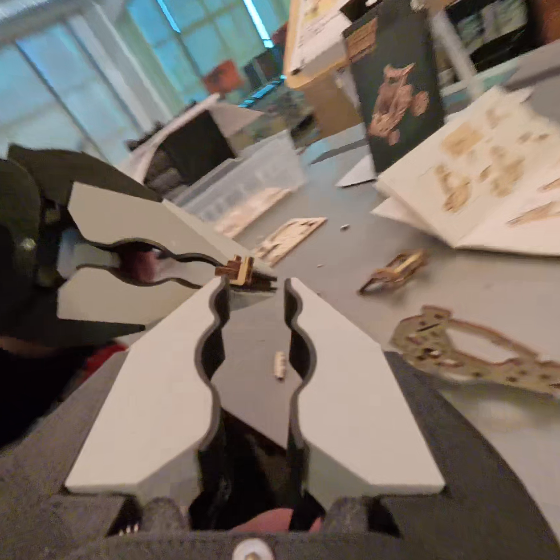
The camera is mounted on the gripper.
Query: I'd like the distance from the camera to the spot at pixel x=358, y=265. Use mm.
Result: It's 367mm away.
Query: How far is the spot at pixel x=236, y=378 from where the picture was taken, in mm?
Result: Close to 314mm.
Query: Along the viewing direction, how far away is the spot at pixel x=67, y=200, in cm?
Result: 16.3cm from the camera.
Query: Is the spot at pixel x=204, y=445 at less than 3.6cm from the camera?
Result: no
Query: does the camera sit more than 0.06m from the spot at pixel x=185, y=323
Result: yes
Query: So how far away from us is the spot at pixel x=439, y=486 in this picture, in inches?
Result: Close to 2.4in.
